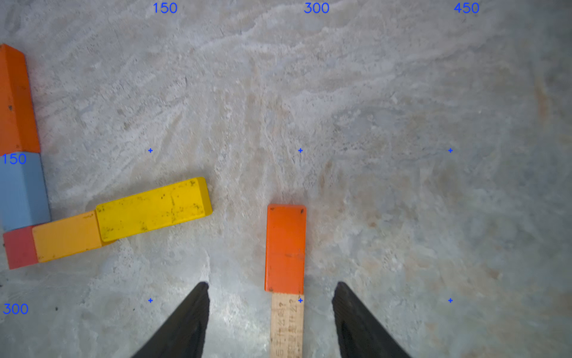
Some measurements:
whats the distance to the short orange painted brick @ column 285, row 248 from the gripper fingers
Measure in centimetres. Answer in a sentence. The separation between the fingertips and the short orange painted brick @ column 285, row 248 measures 5.5 cm.
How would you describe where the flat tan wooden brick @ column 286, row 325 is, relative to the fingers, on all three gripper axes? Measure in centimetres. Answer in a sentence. In the tool frame, the flat tan wooden brick @ column 286, row 325 is offset from the fingertips by 0.9 cm to the right, 7.0 cm down and 2.6 cm forward.
